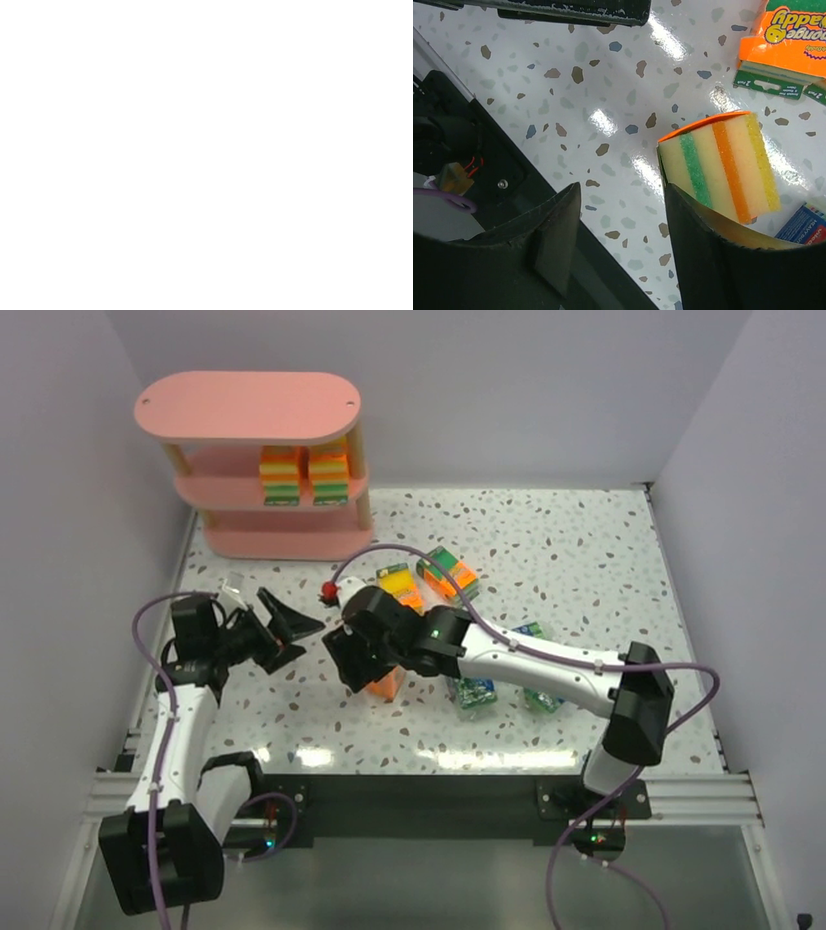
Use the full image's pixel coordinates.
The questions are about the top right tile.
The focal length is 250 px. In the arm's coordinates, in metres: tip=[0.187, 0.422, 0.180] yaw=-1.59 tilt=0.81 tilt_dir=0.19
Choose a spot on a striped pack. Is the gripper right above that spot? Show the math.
Striped pack: at (716, 168)
Spot straight below the gripper: (652, 161)
Error right in the image ≈ 0.056 m
Error up in the image ≈ 0.010 m (measured in the arm's xy plane; from this camera angle, the point appears below the landing spot)
Image right, in the arm's axes = (cos(yaw), sin(yaw)) = (cos(-1.59), sin(-1.59)) = (-0.019, -1.000)
Image up, in the arm's axes = (-sin(yaw), cos(yaw)) = (1.000, -0.019)
Move = error right × image right + error up × image up = 0.056 × (-0.019, -1.000) + 0.010 × (1.000, -0.019) = (0.009, -0.056) m
New position = tip + move = (0.187, 0.422) + (0.009, -0.056) = (0.196, 0.366) m
Length of the move = √(0.009² + (-0.056)²) = 0.057 m
Lined up (within 0.02 m)? 0.057 ≥ 0.02, so no
